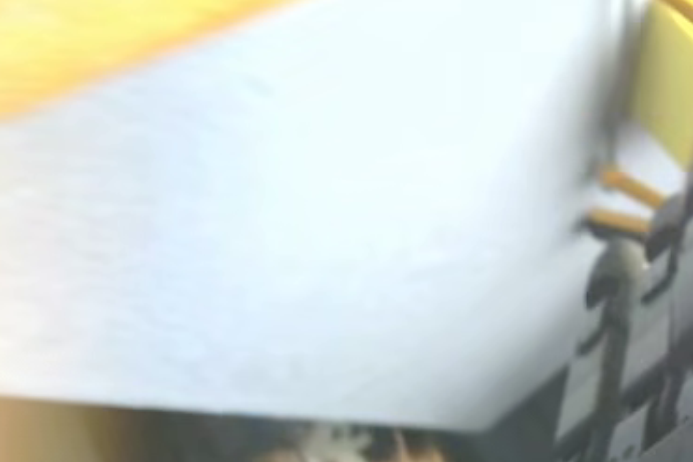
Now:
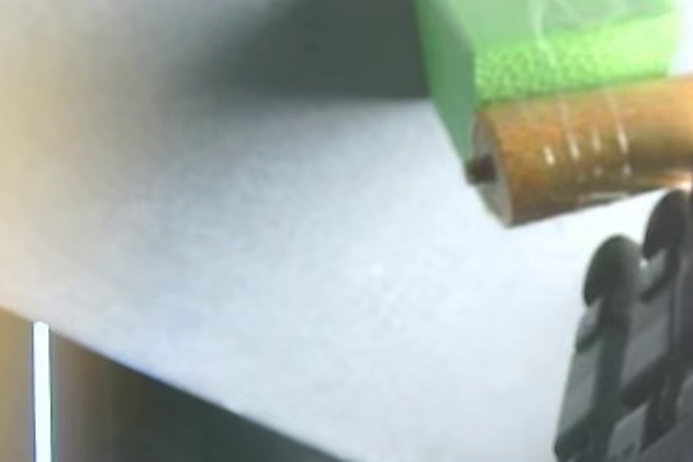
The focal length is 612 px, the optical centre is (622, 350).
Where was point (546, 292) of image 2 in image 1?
[300, 176]
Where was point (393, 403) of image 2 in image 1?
[162, 336]
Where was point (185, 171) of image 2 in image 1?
out of view
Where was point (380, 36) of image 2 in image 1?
out of view
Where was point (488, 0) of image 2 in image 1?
out of view
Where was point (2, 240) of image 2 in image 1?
out of view
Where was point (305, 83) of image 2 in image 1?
out of view
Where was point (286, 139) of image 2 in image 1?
out of view
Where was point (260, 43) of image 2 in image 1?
out of view
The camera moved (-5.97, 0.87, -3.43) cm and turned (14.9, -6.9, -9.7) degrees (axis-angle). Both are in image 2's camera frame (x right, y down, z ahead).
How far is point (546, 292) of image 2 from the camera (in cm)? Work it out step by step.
Same point in image 1: (300, 176)
Lens distortion: small
With the camera's turn undone = (300, 176) rotated by (-14.9, 6.9, 9.7) degrees = (418, 303)
Parallax in x = 418 - 546 = -128 px
Pixels from centre = 418 - 622 = -204 px
Depth = (focal length · move right - pixels from centre · move ahead) / parallax = (612 · (-5.97) - (-204) · (-3.43)) / (-128) = (-3653.64 - 699.72) / (-128) = -4353.36 / (-128) = 34.0 cm
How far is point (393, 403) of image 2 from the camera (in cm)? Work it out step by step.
Same point in image 1: (162, 336)
Lens distortion: small
With the camera's turn undone = (162, 336) rotated by (-14.9, 6.9, 9.7) degrees = (259, 425)
Parallax in x = 259 - 393 = -134 px
Pixels from centre = 259 - 622 = -363 px
Depth = (focal length · move right - pixels from centre · move ahead) / parallax = (612 · (-5.97) - (-363) · (-3.43)) / (-134) = (-3653.64 - 1245.09) / (-134) = -4898.73 / (-134) = 36.6 cm
